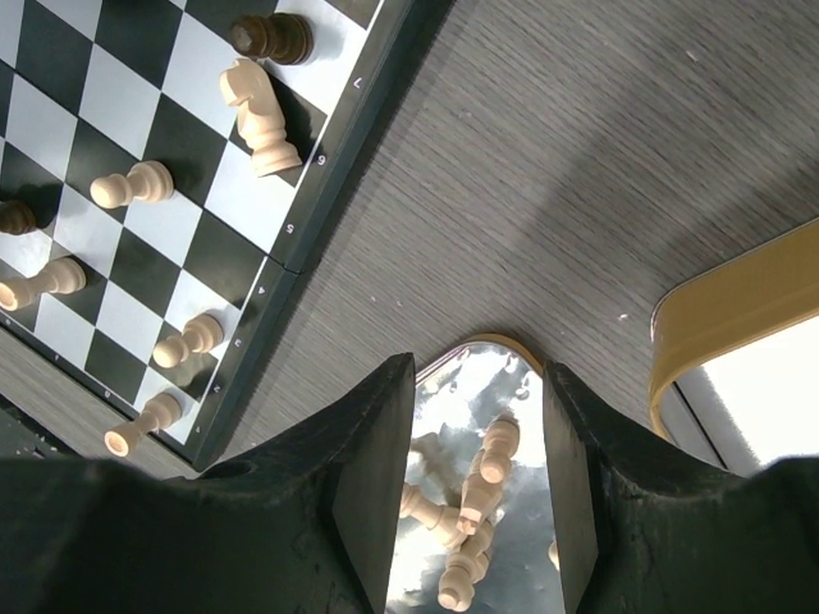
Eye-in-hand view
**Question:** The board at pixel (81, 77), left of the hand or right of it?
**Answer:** left

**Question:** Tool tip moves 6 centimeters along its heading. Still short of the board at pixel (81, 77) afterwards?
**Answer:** yes

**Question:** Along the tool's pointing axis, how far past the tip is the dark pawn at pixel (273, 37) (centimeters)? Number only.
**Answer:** 9.1

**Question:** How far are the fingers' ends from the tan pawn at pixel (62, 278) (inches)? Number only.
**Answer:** 8.5

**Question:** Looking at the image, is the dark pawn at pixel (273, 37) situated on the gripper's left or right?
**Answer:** left

